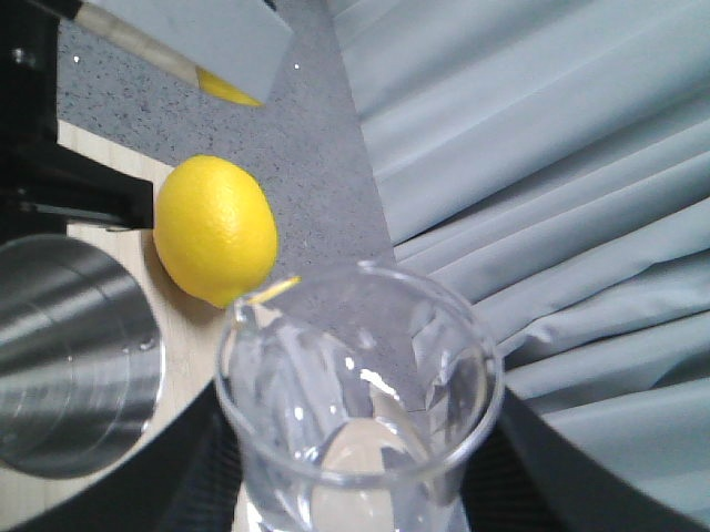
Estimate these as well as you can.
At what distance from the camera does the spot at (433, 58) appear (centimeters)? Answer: 71.5 centimeters.
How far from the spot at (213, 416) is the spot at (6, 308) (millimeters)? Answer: 47 millimeters.
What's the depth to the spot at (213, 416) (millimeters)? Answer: 91 millimeters.
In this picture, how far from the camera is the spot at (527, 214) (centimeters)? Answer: 58.5 centimeters.
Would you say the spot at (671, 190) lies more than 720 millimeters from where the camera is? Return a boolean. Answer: False
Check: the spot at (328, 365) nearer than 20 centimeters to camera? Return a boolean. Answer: True
